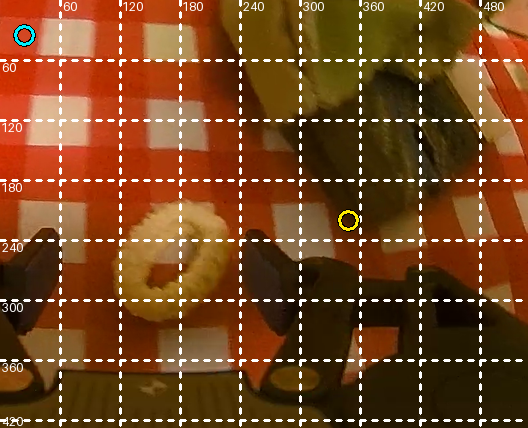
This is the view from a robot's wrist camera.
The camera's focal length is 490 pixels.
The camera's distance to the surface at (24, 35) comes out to 221 millimetres.
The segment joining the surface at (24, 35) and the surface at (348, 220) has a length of 191 millimetres.
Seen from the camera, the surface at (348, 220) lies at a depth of 237 millimetres.
